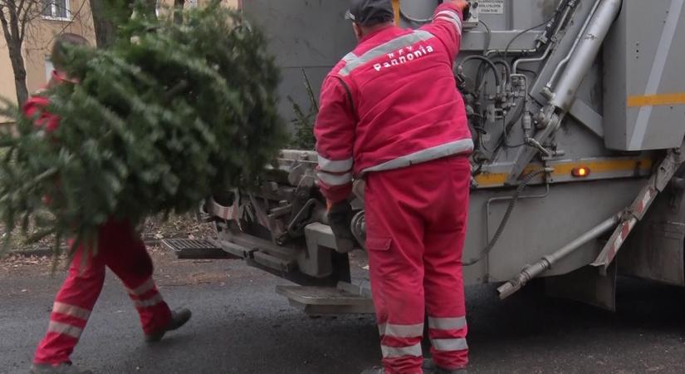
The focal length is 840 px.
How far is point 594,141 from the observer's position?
15.2 ft

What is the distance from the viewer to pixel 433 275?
3.78 metres

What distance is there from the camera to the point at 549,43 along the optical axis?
448 centimetres

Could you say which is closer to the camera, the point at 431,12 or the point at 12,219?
the point at 12,219

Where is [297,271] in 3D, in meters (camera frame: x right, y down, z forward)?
(-0.26, 0.48, 4.80)

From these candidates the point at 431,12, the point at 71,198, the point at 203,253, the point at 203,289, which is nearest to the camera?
the point at 71,198

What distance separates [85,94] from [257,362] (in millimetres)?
1974

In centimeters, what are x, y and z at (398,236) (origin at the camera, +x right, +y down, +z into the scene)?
(24, 21, 362)

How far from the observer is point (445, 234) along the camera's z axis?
378 centimetres

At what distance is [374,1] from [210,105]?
2.81ft

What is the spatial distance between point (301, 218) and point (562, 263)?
1.47m

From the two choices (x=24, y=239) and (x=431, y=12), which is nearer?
(x=24, y=239)

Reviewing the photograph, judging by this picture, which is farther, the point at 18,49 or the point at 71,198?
the point at 18,49

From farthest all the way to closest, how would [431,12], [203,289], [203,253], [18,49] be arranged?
1. [18,49]
2. [203,289]
3. [203,253]
4. [431,12]

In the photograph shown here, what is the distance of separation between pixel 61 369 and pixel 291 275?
1357 millimetres

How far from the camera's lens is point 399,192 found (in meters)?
3.62

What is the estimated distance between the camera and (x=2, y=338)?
525 cm

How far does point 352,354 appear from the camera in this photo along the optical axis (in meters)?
4.86

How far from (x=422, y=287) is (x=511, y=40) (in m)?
1.50

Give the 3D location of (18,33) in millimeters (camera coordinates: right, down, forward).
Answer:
(-4934, -2334, 12742)

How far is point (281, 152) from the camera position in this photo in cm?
434

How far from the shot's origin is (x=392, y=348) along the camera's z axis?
12.0ft

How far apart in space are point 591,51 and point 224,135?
206 centimetres
